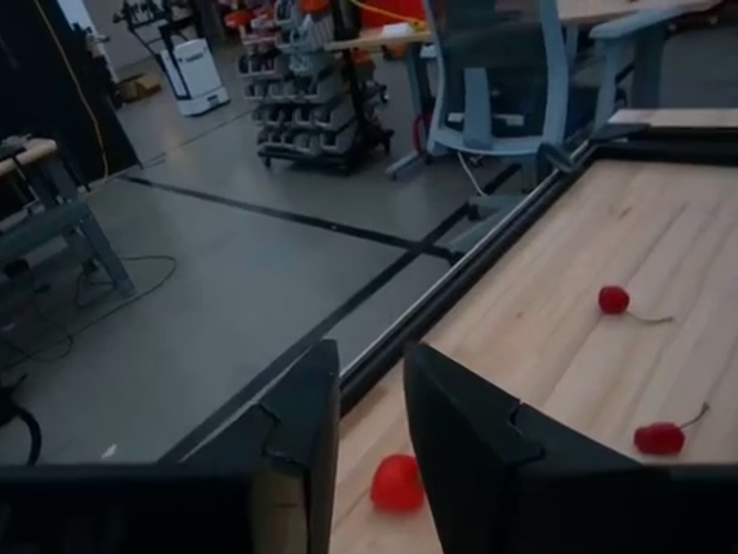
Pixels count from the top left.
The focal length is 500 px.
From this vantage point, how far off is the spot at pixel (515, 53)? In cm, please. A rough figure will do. 156 centimeters
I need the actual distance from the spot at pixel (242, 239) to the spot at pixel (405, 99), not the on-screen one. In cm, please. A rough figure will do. 204 centimeters
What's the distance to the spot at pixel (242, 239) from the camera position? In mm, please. 2858 millimeters
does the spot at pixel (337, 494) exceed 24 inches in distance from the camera No
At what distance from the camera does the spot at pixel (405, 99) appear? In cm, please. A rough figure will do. 412 centimeters
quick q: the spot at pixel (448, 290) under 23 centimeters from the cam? No
